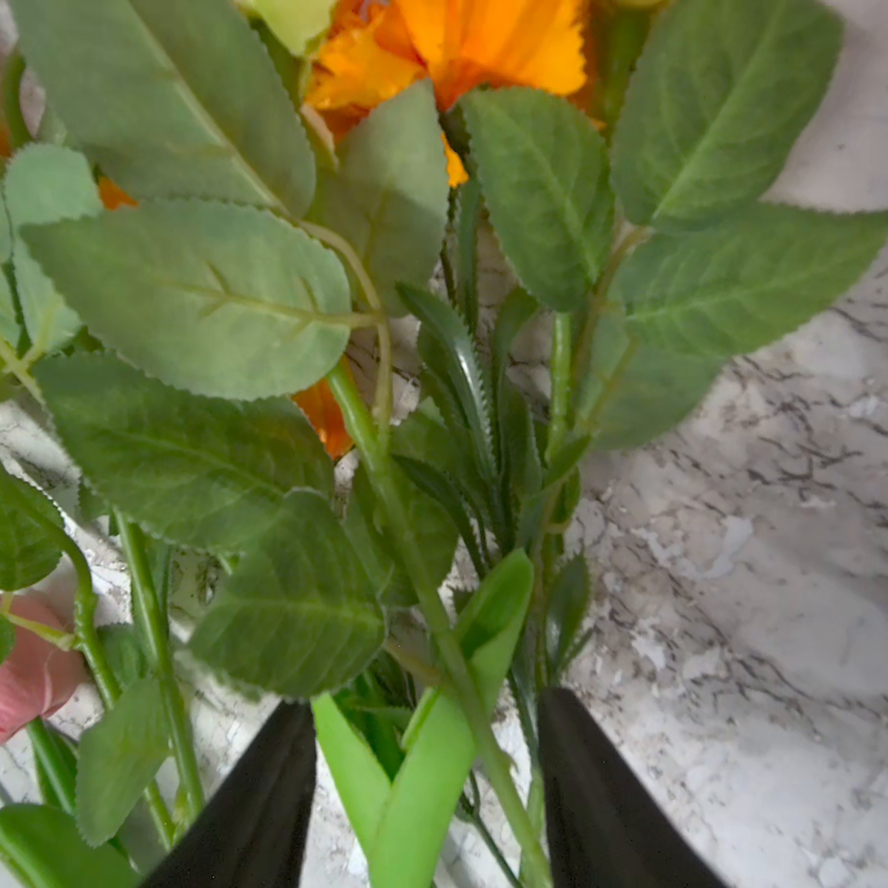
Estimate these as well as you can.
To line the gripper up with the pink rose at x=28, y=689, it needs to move twelve centimetres left.
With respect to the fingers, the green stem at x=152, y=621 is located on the left.
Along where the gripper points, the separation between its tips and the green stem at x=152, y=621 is three centimetres.
